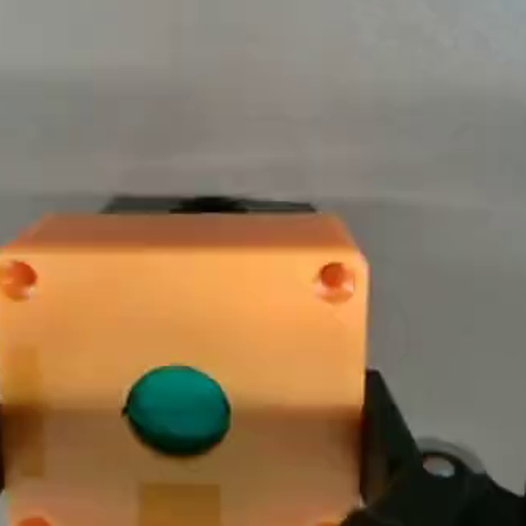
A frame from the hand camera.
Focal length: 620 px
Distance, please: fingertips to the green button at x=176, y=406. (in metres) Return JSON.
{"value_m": 0.027}

